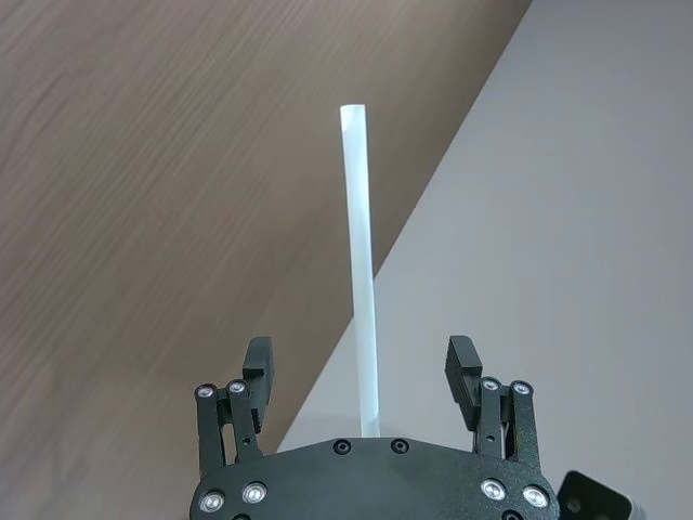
Along the optical axis, what's the offset from the surface at (x=524, y=473) to the surface at (x=423, y=181)? (in mm)
=> 643 mm.
Depth to the surface at (x=690, y=256), please. (in mm)
=> 556 mm.
The surface at (x=224, y=369) or the surface at (x=140, y=259), which one's closer?
=> The surface at (x=140, y=259).
Based on this photo, what's the distance between the surface at (x=140, y=259) and the surface at (x=524, y=473)? (in mm)
=> 332 mm.
Looking at this photo, is the surface at (x=628, y=122) or the surface at (x=303, y=208) farther from where the picture was taken?
=> The surface at (x=628, y=122).
